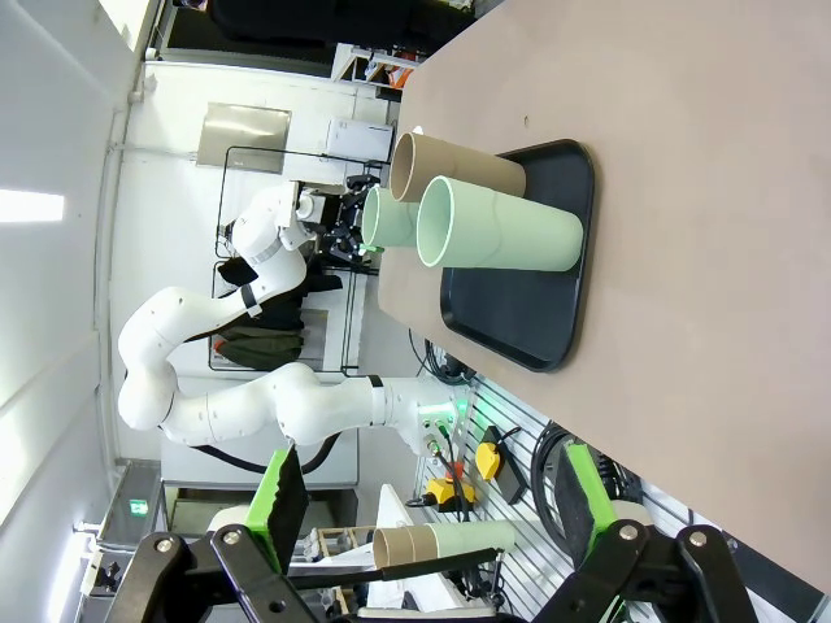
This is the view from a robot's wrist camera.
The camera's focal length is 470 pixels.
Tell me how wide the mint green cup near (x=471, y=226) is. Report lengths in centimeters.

roughly 7 cm

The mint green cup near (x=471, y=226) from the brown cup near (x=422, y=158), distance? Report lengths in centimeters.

roughly 15 cm

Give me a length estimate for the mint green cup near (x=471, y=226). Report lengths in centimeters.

roughly 17 cm

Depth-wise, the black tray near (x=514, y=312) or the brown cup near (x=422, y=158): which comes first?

the brown cup

